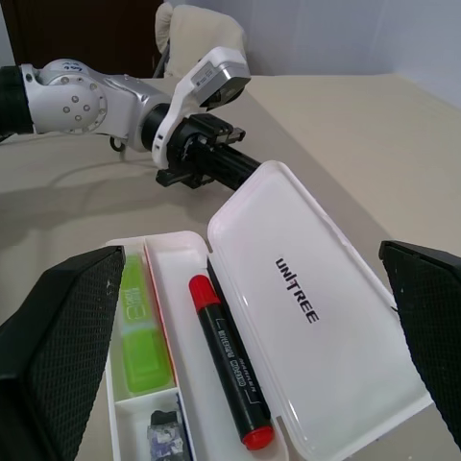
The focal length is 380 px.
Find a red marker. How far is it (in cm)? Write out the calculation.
Pixel: (242, 391)
Edge pixels: (216, 366), (246, 356)
Apparent size = √((246 − 216)² + (366 − 356)²) = 32 px
Physical size ≈ 2.0 cm
Depth = focal length × physical size ÷ apparent size = 380 × 2.0 ÷ 32 = 23.8 cm
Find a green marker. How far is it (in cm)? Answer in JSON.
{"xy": [144, 348], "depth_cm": 24.5}
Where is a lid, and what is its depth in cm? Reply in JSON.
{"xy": [319, 327], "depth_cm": 22.5}
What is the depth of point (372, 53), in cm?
96.3
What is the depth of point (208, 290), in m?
0.282
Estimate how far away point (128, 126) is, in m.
0.368
